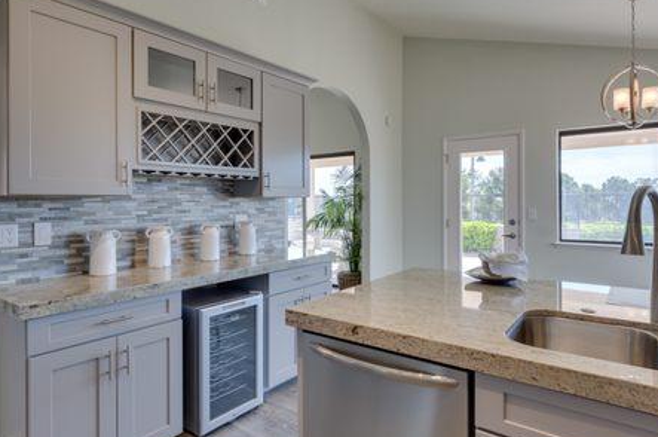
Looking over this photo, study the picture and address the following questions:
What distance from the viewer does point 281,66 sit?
3289 millimetres

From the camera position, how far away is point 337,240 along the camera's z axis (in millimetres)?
5946

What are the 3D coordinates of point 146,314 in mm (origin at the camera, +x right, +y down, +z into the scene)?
(-893, 467, 2160)

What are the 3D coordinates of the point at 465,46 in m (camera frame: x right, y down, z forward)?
(1.60, -2.01, 4.94)

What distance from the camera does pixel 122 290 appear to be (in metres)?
2.04

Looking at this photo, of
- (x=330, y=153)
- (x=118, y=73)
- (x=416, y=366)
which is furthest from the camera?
(x=330, y=153)

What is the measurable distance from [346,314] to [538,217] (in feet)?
13.0

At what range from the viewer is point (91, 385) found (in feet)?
6.44

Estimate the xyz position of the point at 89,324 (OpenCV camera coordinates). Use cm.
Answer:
(-105, 47, 195)

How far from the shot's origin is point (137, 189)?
8.98 feet

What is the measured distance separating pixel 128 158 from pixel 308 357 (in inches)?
61.6

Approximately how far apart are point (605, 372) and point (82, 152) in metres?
2.27

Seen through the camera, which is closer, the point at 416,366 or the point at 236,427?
the point at 416,366

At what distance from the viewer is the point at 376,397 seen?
47.3 inches

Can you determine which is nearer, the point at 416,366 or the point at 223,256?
the point at 416,366

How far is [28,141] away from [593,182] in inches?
188

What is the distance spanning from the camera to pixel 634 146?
4.25m

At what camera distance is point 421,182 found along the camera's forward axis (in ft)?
17.3

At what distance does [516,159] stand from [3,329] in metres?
4.61

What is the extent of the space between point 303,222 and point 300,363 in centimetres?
446

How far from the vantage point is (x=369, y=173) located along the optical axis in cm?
469

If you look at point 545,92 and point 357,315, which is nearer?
point 357,315

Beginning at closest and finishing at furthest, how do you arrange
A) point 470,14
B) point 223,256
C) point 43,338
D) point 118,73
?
point 43,338 → point 118,73 → point 223,256 → point 470,14
